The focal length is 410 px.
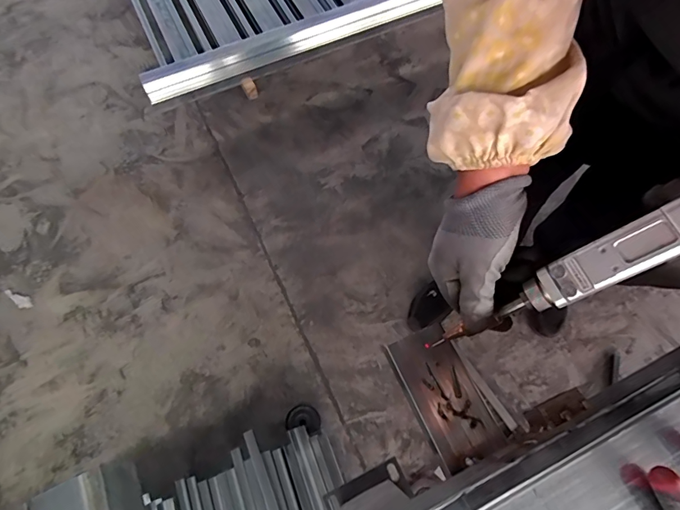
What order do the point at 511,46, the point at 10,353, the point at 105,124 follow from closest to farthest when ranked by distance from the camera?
the point at 511,46 < the point at 10,353 < the point at 105,124

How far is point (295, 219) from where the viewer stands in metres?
1.25

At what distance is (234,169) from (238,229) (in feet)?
0.74

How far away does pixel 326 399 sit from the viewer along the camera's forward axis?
1031mm

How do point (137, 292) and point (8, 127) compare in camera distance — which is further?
point (8, 127)

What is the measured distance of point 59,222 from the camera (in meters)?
1.27

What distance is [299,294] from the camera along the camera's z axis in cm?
115.8

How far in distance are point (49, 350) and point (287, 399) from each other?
673 millimetres

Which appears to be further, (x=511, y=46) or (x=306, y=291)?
(x=306, y=291)

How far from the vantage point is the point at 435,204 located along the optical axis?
4.107 ft

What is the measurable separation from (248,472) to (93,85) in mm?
1439

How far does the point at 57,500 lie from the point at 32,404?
106.1 centimetres

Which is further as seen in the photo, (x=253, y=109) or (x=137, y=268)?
(x=253, y=109)

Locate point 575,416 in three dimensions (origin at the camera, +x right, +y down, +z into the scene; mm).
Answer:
(186, 128, 321)

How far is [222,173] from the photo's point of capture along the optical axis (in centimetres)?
132.4

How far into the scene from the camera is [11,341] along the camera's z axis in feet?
3.67

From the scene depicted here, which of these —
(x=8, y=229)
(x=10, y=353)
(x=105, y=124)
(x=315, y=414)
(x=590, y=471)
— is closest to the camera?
(x=590, y=471)

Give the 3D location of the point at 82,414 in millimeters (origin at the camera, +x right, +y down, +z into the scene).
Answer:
(-664, 411, 1046)

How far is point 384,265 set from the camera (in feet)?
3.85

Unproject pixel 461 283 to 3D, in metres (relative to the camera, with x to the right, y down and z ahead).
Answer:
(0.102, 0.024, 0.343)

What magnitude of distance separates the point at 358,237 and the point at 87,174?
3.030 ft

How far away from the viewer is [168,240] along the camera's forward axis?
4.006 feet

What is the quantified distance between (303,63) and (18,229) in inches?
42.16
